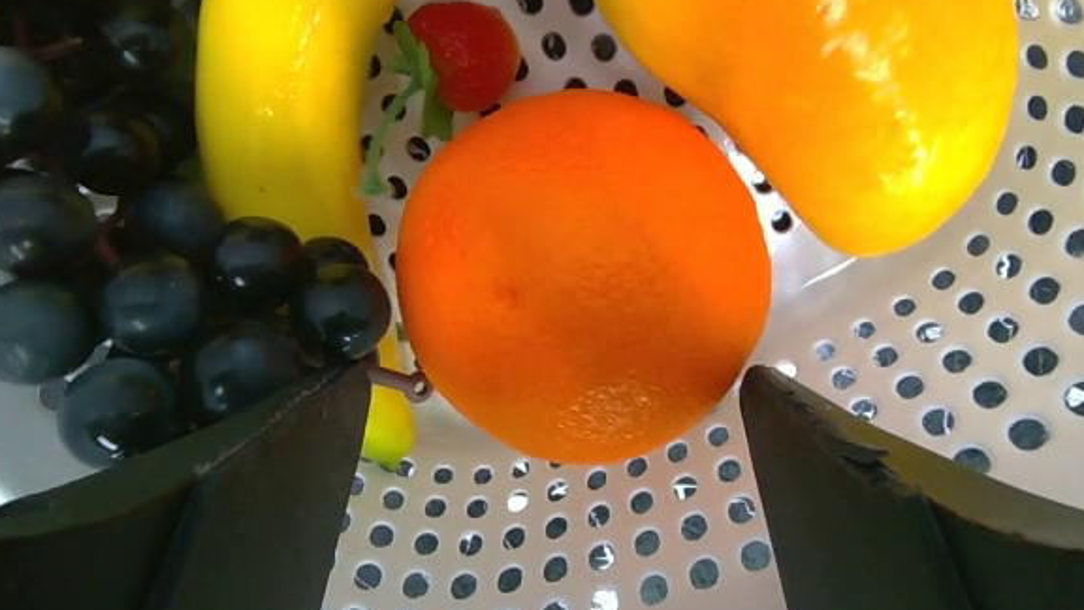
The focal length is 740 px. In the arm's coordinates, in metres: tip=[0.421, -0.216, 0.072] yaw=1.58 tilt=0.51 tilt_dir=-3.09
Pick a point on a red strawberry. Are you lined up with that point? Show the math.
Red strawberry: pixel (471, 42)
Spot straight below the gripper: (554, 378)
Offset right in the image ≈ -0.020 m
Offset up in the image ≈ 0.063 m
Image right, in the arm's axes = (cos(yaw), sin(yaw)) = (cos(1.58), sin(1.58)) = (-0.009, 1.000)
Image up, in the arm's axes = (-sin(yaw), cos(yaw)) = (-1.000, -0.009)
Move = offset right * image right + offset up * image up = -0.020 * (-0.009, 1.000) + 0.063 * (-1.000, -0.009) = (-0.063, -0.021) m
New position = tip + move = (0.421, -0.216) + (-0.063, -0.021) = (0.358, -0.237) m
Length of the move = sqrt((-0.063)^2 + (-0.021)^2) = 0.066 m
Lined up (within 0.02 m)? 0.066 >= 0.02, so no
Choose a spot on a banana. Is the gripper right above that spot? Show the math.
Banana: pixel (294, 12)
Spot straight below the gripper: (554, 378)
Offset right in the image ≈ -0.051 m
Offset up in the image ≈ 0.069 m
Image right, in the arm's axes = (cos(yaw), sin(yaw)) = (cos(1.58), sin(1.58)) = (-0.009, 1.000)
Image up, in the arm's axes = (-sin(yaw), cos(yaw)) = (-1.000, -0.009)
Move = offset right * image right + offset up * image up = -0.051 * (-0.009, 1.000) + 0.069 * (-1.000, -0.009) = (-0.069, -0.052) m
New position = tip + move = (0.421, -0.216) + (-0.069, -0.052) = (0.352, -0.268) m
Length of the move = sqrt((-0.069)^2 + (-0.052)^2) = 0.086 m
Lined up (within 0.02 m)? 0.086 >= 0.02, so no
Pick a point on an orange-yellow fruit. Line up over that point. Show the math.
Orange-yellow fruit: pixel (584, 258)
Spot straight below the gripper: (554, 378)
Offset right in the image ≈ 0.005 m
Offset up in the image ≈ 0.028 m
Image right, in the arm's axes = (cos(yaw), sin(yaw)) = (cos(1.58), sin(1.58)) = (-0.009, 1.000)
Image up, in the arm's axes = (-sin(yaw), cos(yaw)) = (-1.000, -0.009)
Move = offset right * image right + offset up * image up = 0.005 * (-0.009, 1.000) + 0.028 * (-1.000, -0.009) = (-0.028, 0.005) m
New position = tip + move = (0.421, -0.216) + (-0.028, 0.005) = (0.393, -0.211) m
Length of the move = sqrt((-0.028)^2 + 0.005^2) = 0.028 m
Lined up before moving (within 0.02 m)? 0.028 >= 0.02, so no
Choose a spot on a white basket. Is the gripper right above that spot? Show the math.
White basket: pixel (509, 588)
Spot straight below the gripper: (554, 378)
Offset right in the image ≈ -0.011 m
Offset up in the image ≈ -0.058 m
Image right, in the arm's axes = (cos(yaw), sin(yaw)) = (cos(1.58), sin(1.58)) = (-0.009, 1.000)
Image up, in the arm's axes = (-sin(yaw), cos(yaw)) = (-1.000, -0.009)
Move = offset right * image right + offset up * image up = -0.011 * (-0.009, 1.000) + (-0.058) * (-1.000, -0.009) = (0.058, -0.010) m
New position = tip + move = (0.421, -0.216) + (0.058, -0.010) = (0.479, -0.226) m
Length of the move = sqrt(0.058^2 + (-0.010)^2) = 0.059 m
Lined up (within 0.02 m)? 0.059 >= 0.02, so no
